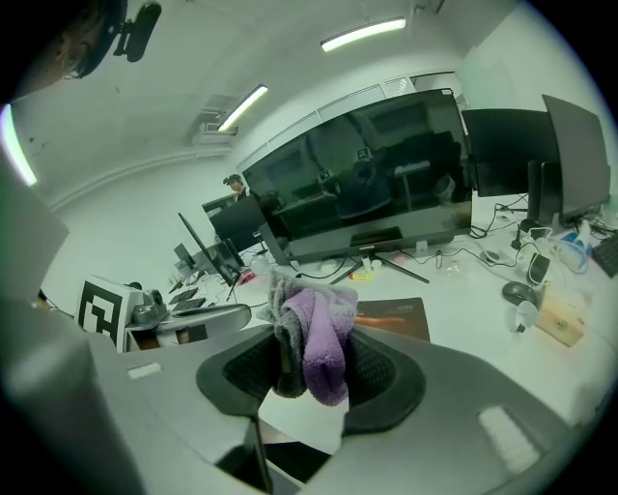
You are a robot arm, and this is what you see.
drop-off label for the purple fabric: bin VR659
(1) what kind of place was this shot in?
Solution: It looks like an office or lab room with white desks and lots of monitors.
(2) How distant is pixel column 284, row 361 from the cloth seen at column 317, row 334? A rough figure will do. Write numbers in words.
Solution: four centimetres
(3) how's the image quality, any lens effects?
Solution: It's a bit soft, with strong fisheye distortion and dark corners.
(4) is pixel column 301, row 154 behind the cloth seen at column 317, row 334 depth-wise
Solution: yes
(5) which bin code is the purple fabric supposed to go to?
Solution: It should go to bin VR659.
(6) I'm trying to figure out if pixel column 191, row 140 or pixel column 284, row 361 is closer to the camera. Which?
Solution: pixel column 284, row 361
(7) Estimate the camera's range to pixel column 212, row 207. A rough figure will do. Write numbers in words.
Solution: two hundred eighty-nine centimetres
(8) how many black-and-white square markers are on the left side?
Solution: There's one, on the left side.
